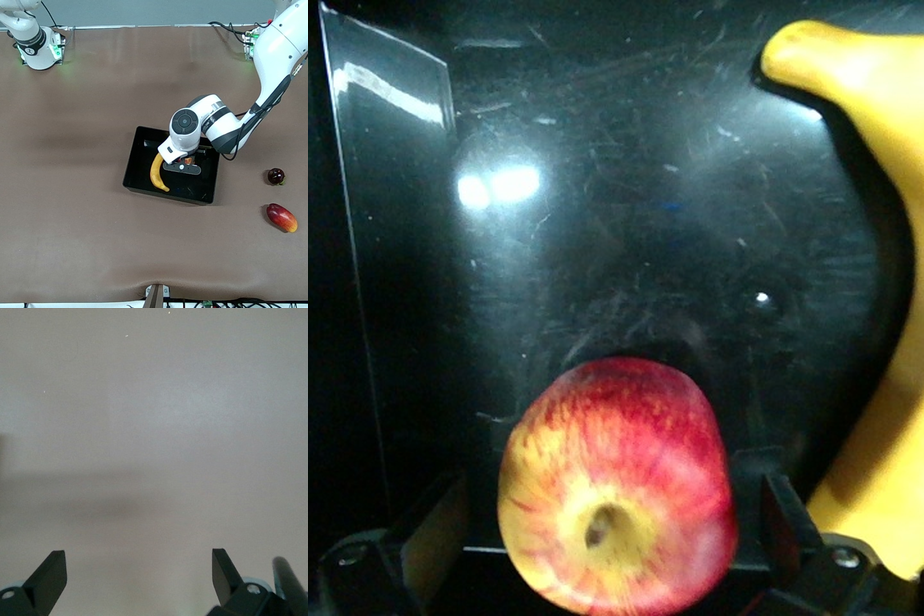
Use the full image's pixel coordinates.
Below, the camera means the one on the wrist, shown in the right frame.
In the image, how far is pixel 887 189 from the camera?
0.517 feet

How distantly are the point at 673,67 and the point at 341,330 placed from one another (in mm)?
149

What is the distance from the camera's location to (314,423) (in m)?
0.175

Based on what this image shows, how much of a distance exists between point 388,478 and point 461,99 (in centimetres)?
15.3

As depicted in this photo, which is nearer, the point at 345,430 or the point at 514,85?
the point at 514,85

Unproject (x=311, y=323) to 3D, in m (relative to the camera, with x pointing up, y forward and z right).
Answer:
(-0.005, 0.173, -0.103)

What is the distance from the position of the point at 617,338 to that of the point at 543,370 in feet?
0.103

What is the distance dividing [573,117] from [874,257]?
4.41 inches

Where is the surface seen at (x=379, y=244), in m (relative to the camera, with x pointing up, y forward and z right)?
(0.023, 0.188, -0.087)

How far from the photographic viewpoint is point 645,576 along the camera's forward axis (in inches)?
4.97

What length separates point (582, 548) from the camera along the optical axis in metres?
0.127

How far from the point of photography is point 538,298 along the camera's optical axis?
18.4 cm

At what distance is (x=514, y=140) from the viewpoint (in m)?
0.172

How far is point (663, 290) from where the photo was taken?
0.176m

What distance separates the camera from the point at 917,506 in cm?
13.9

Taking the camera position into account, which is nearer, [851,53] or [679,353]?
[851,53]

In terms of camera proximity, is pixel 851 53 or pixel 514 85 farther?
pixel 514 85

